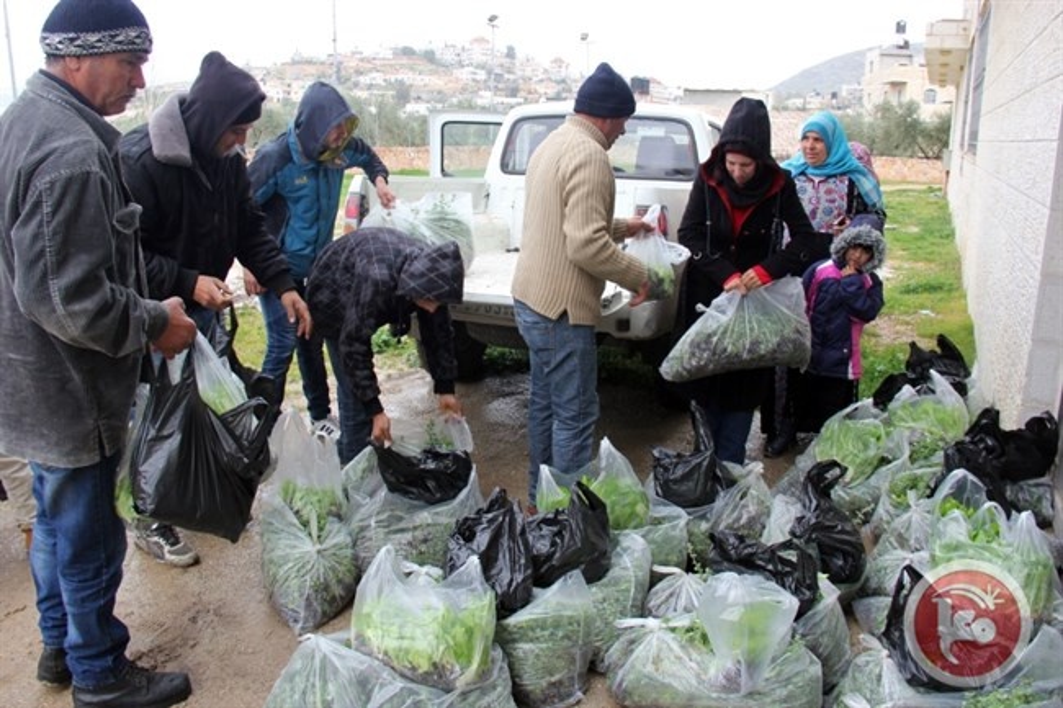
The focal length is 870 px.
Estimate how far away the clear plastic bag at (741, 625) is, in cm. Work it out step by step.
Edge pixels: (745, 574), (745, 693)
True size ≈ 33.6 cm
Size in the image = 693 - 574 = 119 px
Distance from the camera = focal length · true size / size in the image = 870 · 33.6 / 119 = 245.6 cm
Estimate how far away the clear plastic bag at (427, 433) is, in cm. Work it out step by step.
Edge pixels: (391, 433), (471, 432)
True size ≈ 33.2 cm
Size in the image = √((471 - 391)² + (433 - 432)²) = 80 px
Distance from the camera = focal length · true size / size in the image = 870 · 33.2 / 80 = 361.1 cm
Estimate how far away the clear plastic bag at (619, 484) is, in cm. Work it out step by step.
Edge pixels: (601, 439), (646, 524)
True size ≈ 35.7 cm
Size in the image = √((646 - 601)² + (524 - 439)²) = 96 px
Distance from the camera = focal length · true size / size in the image = 870 · 35.7 / 96 = 323.5 cm
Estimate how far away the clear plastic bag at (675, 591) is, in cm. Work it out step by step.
Edge pixels: (649, 590), (698, 600)
True size ≈ 16.5 cm
Size in the image = √((698 - 649)² + (600 - 590)²) = 50 px
Distance from the camera = focal length · true size / size in the image = 870 · 16.5 / 50 = 287.1 cm
